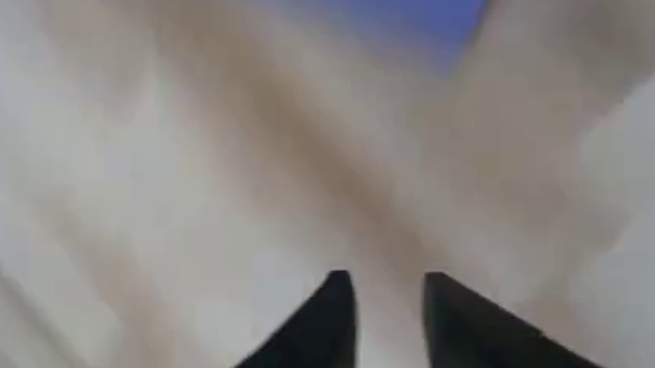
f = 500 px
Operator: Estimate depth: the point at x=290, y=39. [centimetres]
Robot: Maybe 17.5 centimetres.
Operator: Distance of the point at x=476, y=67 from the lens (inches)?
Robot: Approximately 6.0 inches.
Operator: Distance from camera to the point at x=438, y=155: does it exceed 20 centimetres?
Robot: No.
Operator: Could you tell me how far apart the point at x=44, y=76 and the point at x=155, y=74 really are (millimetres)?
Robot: approx 60 millimetres
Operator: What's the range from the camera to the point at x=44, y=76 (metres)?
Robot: Somewhere near 0.222 metres.
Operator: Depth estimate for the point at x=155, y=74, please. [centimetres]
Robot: Roughly 19.9 centimetres from the viewpoint.
